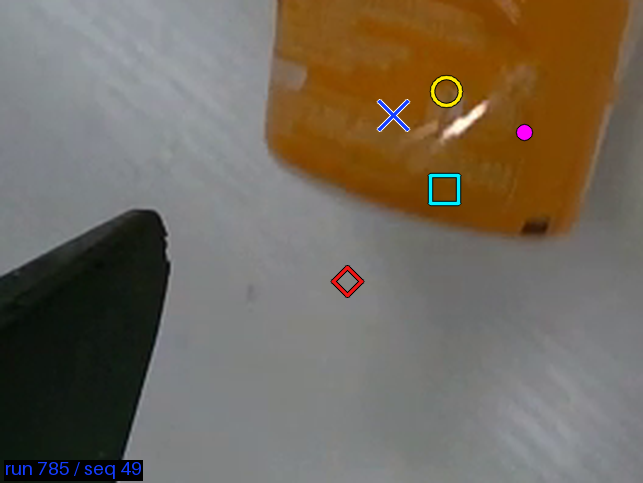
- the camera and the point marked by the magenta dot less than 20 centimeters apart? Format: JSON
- {"value": true}
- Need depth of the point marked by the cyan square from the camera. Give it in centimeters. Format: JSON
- {"value_cm": 15.7}
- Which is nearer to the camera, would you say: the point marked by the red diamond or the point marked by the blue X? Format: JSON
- {"value": "point marked by the blue X"}
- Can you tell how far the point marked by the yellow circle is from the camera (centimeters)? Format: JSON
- {"value_cm": 15.4}
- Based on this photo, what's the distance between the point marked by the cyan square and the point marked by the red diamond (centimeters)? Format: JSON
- {"value_cm": 8.0}
